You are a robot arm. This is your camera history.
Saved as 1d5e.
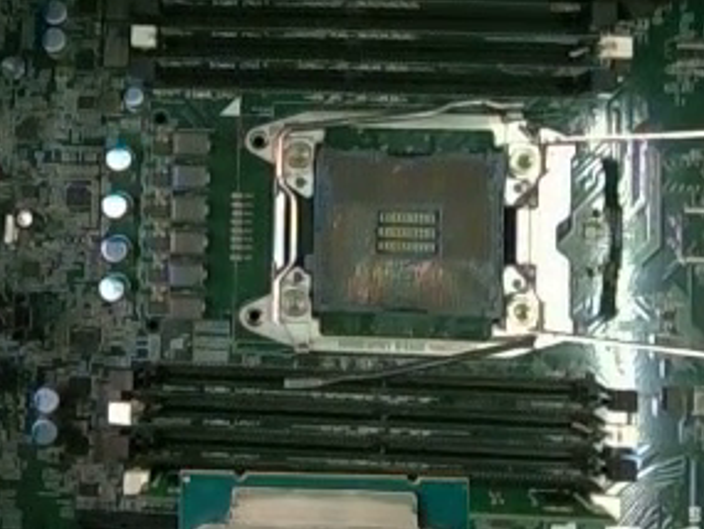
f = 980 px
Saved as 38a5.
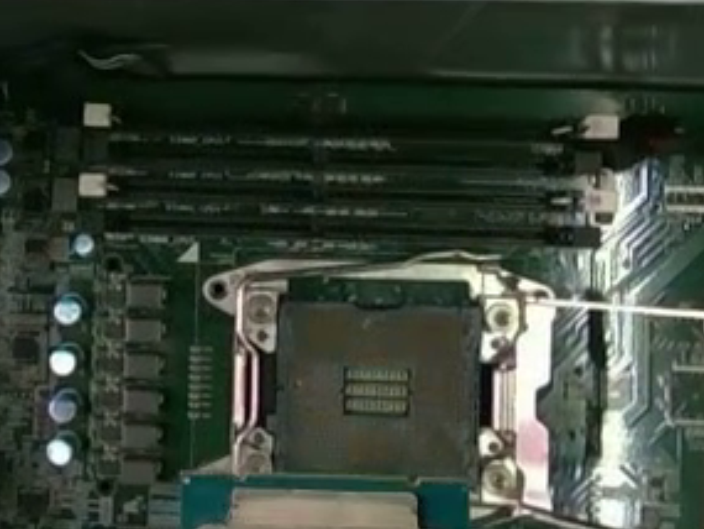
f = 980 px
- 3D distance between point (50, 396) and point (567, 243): 0.157 meters
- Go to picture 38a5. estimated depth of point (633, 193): 0.300 meters
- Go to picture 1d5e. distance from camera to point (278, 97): 0.308 meters
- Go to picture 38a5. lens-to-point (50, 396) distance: 0.287 meters
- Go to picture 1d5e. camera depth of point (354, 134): 0.310 meters
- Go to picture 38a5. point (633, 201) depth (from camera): 0.300 meters
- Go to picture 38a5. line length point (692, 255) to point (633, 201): 0.023 meters
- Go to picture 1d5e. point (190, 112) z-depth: 0.306 meters
